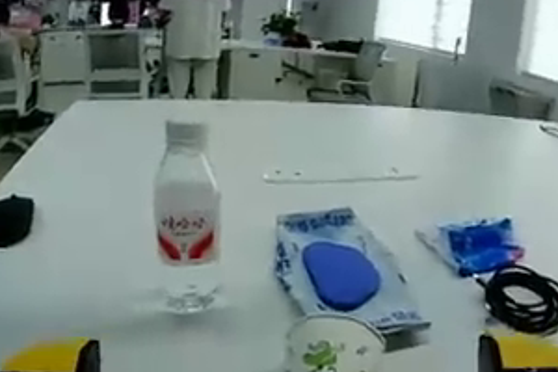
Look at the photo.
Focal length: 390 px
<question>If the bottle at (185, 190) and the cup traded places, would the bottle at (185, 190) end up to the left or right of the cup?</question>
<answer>right</answer>
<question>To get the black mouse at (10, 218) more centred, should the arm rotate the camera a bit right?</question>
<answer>no</answer>
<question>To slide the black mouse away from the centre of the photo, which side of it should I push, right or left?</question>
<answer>right</answer>
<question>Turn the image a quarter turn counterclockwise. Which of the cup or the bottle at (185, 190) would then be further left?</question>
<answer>the bottle</answer>
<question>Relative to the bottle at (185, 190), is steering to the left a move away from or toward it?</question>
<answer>toward</answer>
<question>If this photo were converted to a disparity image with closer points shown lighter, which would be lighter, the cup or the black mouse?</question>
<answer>the cup</answer>
